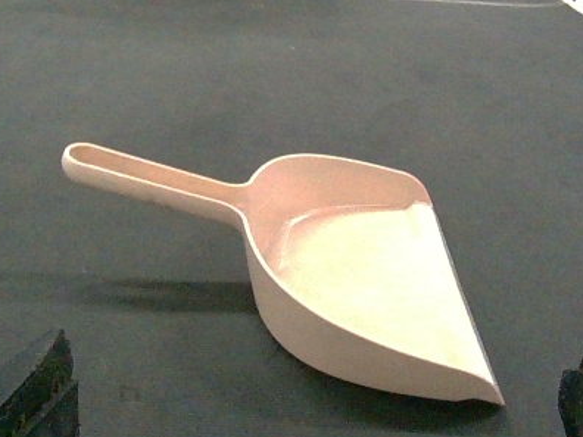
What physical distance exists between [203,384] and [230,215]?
111 millimetres

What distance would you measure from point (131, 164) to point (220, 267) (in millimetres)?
100

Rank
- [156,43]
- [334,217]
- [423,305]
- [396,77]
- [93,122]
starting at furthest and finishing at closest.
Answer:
[156,43] > [396,77] > [93,122] > [334,217] > [423,305]

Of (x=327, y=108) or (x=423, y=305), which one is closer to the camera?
(x=423, y=305)

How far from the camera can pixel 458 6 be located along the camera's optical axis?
134.1 centimetres

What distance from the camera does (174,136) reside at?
66.2 cm

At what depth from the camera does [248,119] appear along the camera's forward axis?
2.344 ft

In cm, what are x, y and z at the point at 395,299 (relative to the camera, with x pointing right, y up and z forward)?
(7.2, -5.6, 41.4)

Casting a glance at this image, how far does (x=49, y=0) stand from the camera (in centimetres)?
130.6

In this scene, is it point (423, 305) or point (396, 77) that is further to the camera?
point (396, 77)

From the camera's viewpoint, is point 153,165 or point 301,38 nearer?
point 153,165

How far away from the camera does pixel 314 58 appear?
0.957 metres

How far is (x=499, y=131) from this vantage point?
2.302 ft

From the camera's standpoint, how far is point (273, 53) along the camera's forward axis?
971 mm

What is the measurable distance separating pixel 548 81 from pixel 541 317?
1.874 feet

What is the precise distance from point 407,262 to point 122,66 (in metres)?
0.623

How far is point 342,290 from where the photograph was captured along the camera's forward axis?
419mm

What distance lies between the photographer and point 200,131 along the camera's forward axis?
677mm

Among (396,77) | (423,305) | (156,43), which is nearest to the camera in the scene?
(423,305)

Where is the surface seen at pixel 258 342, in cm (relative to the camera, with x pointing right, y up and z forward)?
(-2.1, -7.9, 37.9)

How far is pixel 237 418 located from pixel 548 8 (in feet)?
4.378

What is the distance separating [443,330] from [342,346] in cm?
8.6

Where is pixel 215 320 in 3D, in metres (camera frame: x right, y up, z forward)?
(-0.051, -0.068, 0.396)
